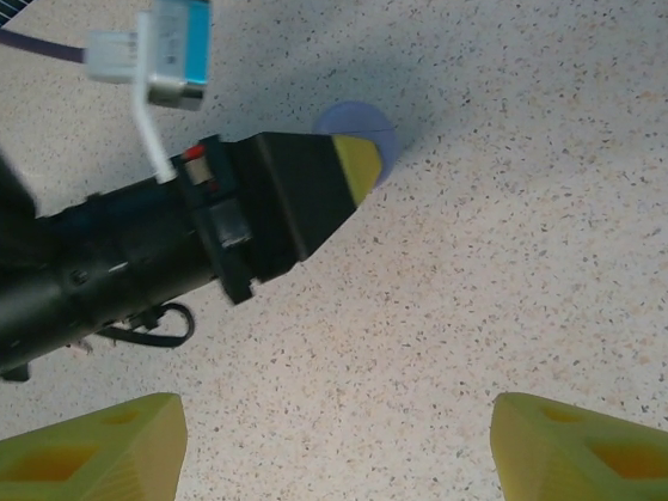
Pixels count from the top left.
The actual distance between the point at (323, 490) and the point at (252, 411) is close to 0.071 metres.
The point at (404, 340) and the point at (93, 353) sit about 0.290 metres from each other.
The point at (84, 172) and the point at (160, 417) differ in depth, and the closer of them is the point at (160, 417).
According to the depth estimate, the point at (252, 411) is 0.329 metres from the camera.
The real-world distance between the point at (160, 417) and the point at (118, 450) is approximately 0.014 metres.
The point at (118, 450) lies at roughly 0.069 metres from the camera.
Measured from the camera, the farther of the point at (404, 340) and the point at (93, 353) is the point at (93, 353).
